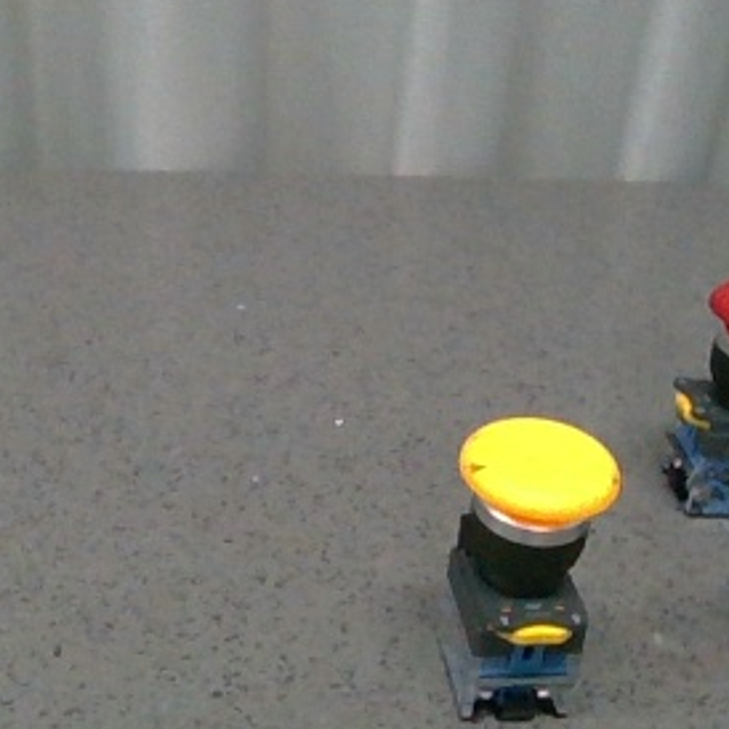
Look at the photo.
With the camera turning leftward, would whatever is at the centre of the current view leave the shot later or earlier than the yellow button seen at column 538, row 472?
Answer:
Later.
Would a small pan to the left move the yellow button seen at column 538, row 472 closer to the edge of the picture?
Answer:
Yes.
